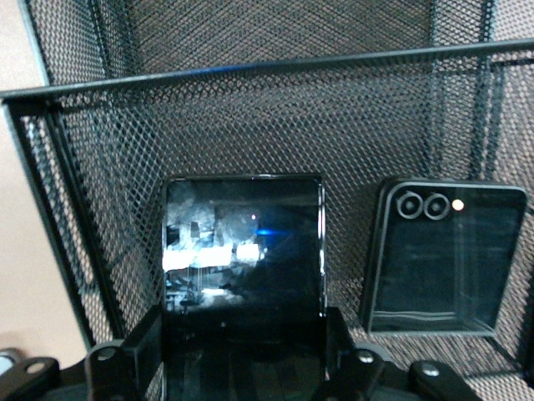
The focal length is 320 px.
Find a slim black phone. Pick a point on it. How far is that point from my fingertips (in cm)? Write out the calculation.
Where the fingertips would meet: at (247, 319), depth ≈ 16.4 cm
Slim black phone: at (444, 240), depth ≈ 15.6 cm
Forward = object depth − fingertip depth = 15.6 − 16.4 = -0.8 cm
Right of the fingertips ≈ 9.6 cm
Down from the fingertips ≈ -4.1 cm
Total distance = √(forward² + right² + down²) = √((-0.8)² + 9.6² + (-4.1)²) = 10.5 cm
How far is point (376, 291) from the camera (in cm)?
16.3
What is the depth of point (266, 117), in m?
0.27
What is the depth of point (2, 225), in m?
0.27
